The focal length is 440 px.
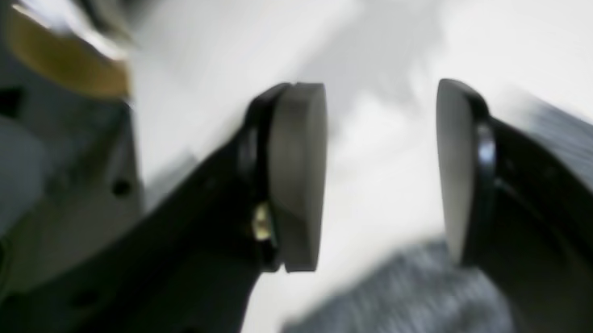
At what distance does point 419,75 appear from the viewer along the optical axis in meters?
0.343

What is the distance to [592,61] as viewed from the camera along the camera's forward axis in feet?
0.807

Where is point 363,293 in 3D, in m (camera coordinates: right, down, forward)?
(0.045, 0.081, 0.293)

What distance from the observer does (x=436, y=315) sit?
25.1cm

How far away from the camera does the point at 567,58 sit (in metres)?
0.259

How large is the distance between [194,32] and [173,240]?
0.573 m

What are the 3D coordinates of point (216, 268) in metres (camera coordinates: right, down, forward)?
(-0.013, 0.017, 0.080)

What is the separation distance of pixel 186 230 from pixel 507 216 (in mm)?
55

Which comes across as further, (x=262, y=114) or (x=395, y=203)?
(x=395, y=203)

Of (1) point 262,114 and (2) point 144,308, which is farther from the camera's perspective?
(1) point 262,114

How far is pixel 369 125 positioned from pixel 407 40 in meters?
0.084

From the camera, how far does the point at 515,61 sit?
0.936 feet

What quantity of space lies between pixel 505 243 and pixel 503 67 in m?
0.251

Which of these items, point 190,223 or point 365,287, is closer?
point 190,223

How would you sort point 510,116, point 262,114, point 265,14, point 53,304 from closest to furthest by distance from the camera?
point 53,304 < point 262,114 < point 510,116 < point 265,14

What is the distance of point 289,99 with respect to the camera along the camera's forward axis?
96mm

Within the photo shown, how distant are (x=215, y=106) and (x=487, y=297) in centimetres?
36.4

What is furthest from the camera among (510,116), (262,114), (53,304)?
(510,116)

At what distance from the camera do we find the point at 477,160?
8.0 cm

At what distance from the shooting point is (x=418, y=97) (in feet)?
1.100

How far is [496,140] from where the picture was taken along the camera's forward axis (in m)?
0.082

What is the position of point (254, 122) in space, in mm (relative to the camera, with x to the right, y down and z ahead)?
(-8, -9, 92)

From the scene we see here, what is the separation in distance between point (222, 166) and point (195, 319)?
0.027 meters
